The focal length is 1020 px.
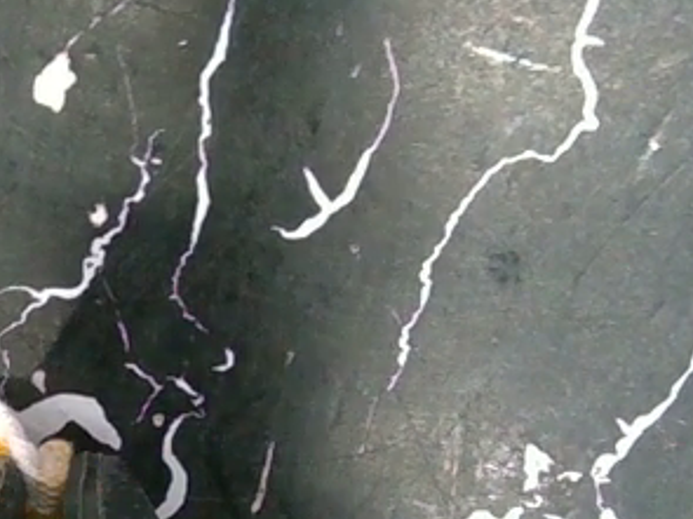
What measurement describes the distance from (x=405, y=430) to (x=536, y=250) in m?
0.03

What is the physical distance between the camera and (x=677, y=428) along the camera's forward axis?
0.487 feet

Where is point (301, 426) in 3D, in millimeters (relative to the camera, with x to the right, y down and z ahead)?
(-7, 24, 145)

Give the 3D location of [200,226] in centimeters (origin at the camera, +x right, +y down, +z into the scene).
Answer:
(-2.0, -0.4, 13.8)

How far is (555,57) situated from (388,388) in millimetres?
47

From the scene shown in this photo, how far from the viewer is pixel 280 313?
141mm

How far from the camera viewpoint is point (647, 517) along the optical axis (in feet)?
0.50

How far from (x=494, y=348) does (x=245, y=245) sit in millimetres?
36

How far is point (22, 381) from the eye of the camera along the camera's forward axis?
14.1 cm

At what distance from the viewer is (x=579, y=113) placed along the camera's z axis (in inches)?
5.42

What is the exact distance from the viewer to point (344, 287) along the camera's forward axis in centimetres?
14.1

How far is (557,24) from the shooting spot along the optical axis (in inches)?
5.31

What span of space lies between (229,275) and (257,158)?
0.02 metres

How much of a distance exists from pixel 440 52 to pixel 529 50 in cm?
1.1

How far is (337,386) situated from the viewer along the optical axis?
0.473ft

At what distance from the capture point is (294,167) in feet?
0.45

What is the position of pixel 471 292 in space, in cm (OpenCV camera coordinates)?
(1.6, 0.5, 14.2)
